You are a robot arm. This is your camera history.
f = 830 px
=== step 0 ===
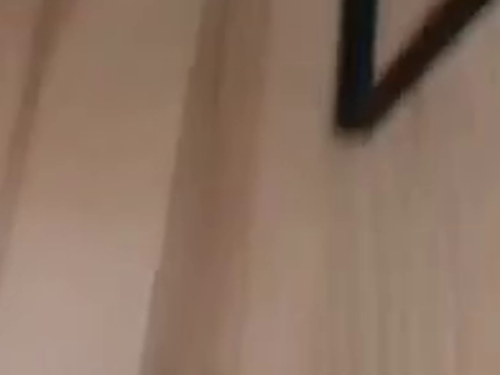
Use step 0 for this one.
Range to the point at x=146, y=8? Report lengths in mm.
Depth: 257 mm.
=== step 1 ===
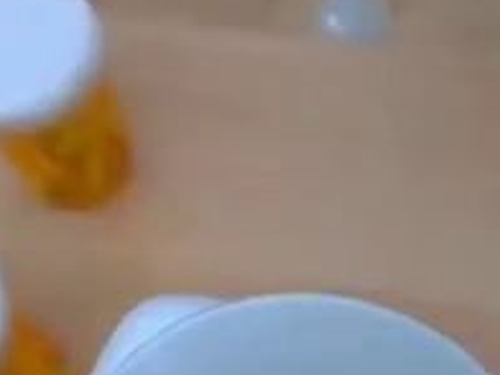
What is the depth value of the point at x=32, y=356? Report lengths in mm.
Approximately 222 mm.
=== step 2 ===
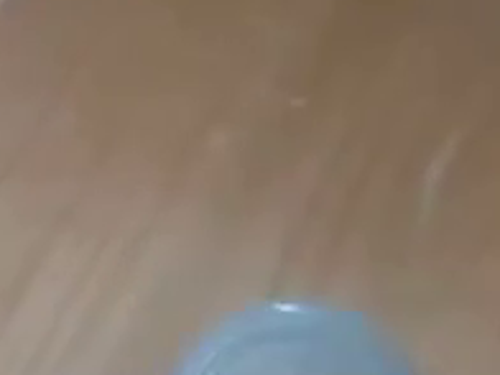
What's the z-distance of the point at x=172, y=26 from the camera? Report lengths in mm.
Estimated at 206 mm.
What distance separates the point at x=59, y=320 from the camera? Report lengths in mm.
It's about 172 mm away.
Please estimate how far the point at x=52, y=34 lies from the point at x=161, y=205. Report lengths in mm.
I get 59 mm.
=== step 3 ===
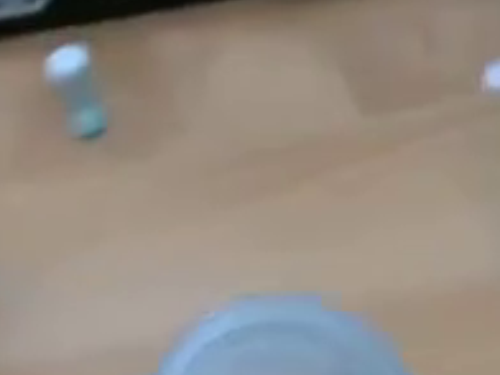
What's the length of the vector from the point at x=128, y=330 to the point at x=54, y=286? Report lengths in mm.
roughly 36 mm
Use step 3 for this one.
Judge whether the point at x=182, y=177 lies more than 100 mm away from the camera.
Yes
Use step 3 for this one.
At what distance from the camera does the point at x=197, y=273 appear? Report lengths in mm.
Somewhere near 303 mm.
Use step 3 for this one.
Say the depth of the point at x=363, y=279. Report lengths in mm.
The depth is 294 mm.
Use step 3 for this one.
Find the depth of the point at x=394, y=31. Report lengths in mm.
Somewhere near 621 mm.
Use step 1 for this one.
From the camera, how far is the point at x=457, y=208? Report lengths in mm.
The point at x=457, y=208 sits about 263 mm away.
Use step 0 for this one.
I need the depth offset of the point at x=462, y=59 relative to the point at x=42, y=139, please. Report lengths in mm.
by 38 mm
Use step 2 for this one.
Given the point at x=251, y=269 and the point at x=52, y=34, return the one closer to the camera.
The point at x=251, y=269 is in front.
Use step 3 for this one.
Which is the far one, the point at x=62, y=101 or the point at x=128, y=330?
The point at x=62, y=101 is the more distant one.
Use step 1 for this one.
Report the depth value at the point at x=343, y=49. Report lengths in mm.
Depth: 290 mm.
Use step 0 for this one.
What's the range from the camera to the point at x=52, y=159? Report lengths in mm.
Around 237 mm.
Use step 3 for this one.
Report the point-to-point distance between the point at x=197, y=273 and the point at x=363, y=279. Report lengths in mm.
About 60 mm.
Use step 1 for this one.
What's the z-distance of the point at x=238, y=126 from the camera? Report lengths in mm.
281 mm or so.
